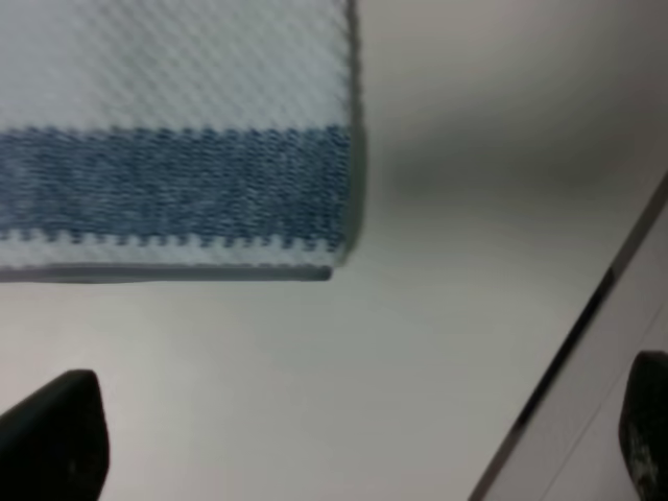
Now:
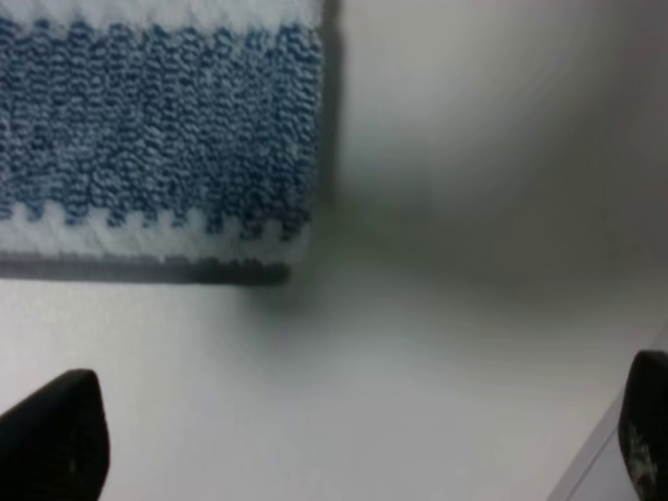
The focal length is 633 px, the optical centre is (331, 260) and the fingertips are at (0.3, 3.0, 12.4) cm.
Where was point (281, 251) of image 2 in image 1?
[327, 258]
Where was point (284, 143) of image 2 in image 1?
[329, 194]
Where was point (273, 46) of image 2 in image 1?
[322, 138]
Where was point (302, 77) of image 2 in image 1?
[339, 155]
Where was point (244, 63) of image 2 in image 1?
[305, 148]
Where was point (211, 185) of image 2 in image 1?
[285, 220]
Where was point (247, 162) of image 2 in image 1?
[307, 206]
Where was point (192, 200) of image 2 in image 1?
[274, 230]
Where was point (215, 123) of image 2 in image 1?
[287, 184]
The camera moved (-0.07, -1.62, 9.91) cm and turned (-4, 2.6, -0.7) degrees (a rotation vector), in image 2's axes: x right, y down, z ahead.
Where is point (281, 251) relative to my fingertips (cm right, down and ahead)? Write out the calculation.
Match in image 1: (327, 258)
Lens distortion: small
Corrected for the turn = (327, 258) rotated by (4, -2.6, 0.7) degrees = (298, 213)
Parallax in y = 213 - 251 = -38 px
Pixels from centre = 213 - 260 = -47 px
Depth = (focal length · move down - pixels from centre · move ahead) / parallax = (633 · (-1.62) - (-47) · 9.91) / (-38) = (-1025.46 - (-465.77)) / (-38) = -559.69 / (-38) = 14.7 cm
Right of the camera = (x - centre x) · depth / focal length = (281 - 331) · 14.7 / 633 = -1.2 cm
Down from the camera = (y - centre y) · depth / focal length = (251 - 260) · 14.7 / 633 = -0.2 cm
Offset = (right, down, depth) - fingertips = (-1.2, -0.2, 14.7) - (0.3, 3.0, 12.4) = (-1.5, -3.2, 2.3) cm
Between the fingers? no
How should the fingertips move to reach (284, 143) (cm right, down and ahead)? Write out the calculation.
Match in image 1: (329, 194)
Lens distortion: small
Corrected for the turn = (329, 194) rotated by (4, -2.6, 0.7) degrees = (301, 149)
Parallax in x = 301 - 284 = 17 px
Pixels from centre = 301 - 331 = -30 px
Depth = (focal length · move right - pixels from centre · move ahead) / parallax = (633 · (-0.07) - (-30) · 9.91) / 17 = (-44.31 - (-297.3)) / 17 = 252.99 / 17 = 14.9 cm
Right of the camera = (x - centre x) · depth / focal length = (284 - 331) · 14.9 / 633 = -1.1 cm
Down from the camera = (y - centre y) · depth / focal length = (143 - 260) · 14.9 / 633 = -2.8 cm
Offset = (right, down, depth) - fingertips = (-1.1, -2.8, 14.9) - (0.3, 3.0, 12.4) = (-1.4, -5.8, 2.5) cm
Between the fingers? no
